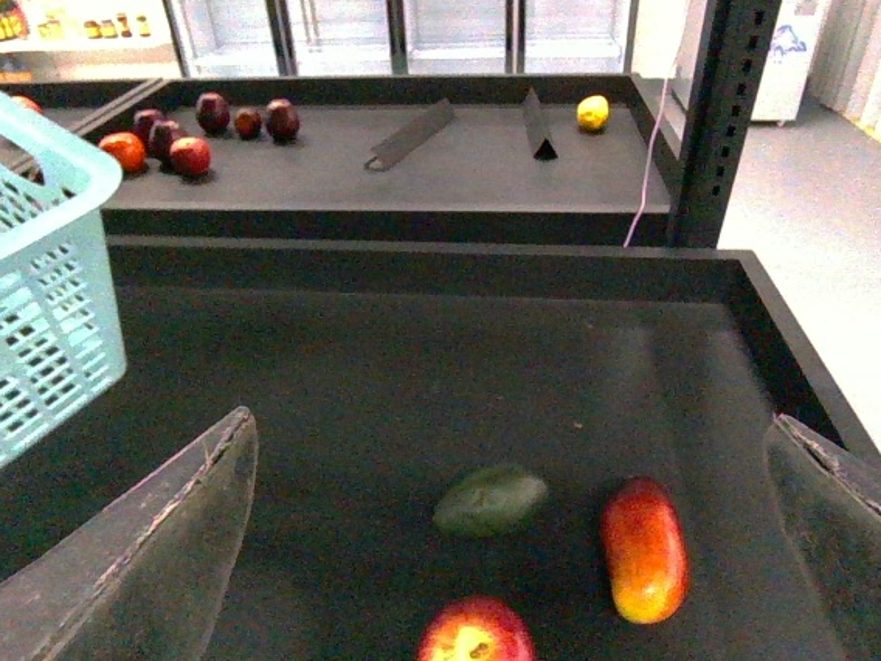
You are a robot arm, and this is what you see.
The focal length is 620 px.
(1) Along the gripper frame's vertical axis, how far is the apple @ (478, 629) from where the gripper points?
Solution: down 32.0 cm
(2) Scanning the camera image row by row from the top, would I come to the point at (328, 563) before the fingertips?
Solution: no
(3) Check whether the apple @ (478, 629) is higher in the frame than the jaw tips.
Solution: no
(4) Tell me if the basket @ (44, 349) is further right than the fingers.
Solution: no
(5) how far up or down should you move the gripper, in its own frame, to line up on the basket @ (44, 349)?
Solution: down 15.1 cm
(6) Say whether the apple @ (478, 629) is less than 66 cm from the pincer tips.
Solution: yes
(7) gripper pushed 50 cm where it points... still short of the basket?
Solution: no
